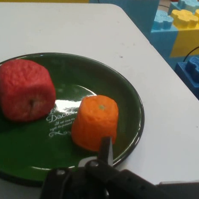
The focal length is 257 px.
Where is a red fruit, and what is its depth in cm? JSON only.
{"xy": [24, 90], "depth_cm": 29.5}
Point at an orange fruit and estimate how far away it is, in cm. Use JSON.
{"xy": [96, 121], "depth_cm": 29.4}
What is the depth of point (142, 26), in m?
1.098
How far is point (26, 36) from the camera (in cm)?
48.9
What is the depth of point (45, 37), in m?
0.498
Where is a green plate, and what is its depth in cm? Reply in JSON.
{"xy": [90, 73], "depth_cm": 40.7}
